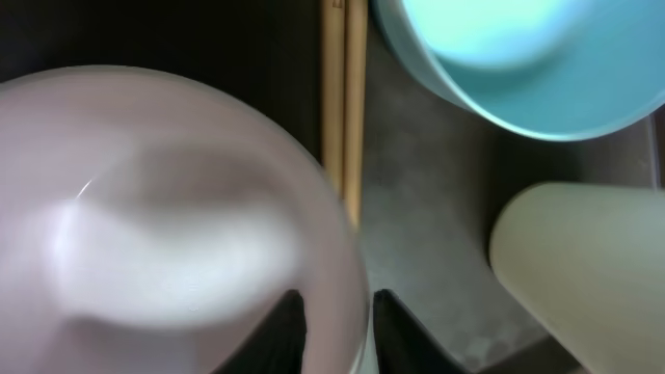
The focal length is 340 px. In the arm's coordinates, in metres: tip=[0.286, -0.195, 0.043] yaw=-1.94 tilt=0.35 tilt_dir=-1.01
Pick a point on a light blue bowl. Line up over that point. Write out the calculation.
Light blue bowl: pixel (572, 99)
Going straight down, the gripper lands at: (315, 267)
Gap right in the image: about 0.089 m
Gap up in the image: about 0.061 m
Image right, in the arm's axes = (cos(yaw), sin(yaw)) = (cos(-1.94), sin(-1.94)) = (-0.361, -0.933)
Image up, in the arm's axes = (-sin(yaw), cos(yaw)) = (0.933, -0.361)
Move = gap right * image right + gap up * image up = 0.089 * (-0.361, -0.933) + 0.061 * (0.933, -0.361) = (0.025, -0.105) m
Target = tip + move = (0.286, -0.195) + (0.025, -0.105) = (0.311, -0.300) m
Length of the move = sqrt(0.025^2 + (-0.105)^2) = 0.108 m
Lined up to begin with (within 0.02 m)? 0.108 >= 0.02, so no
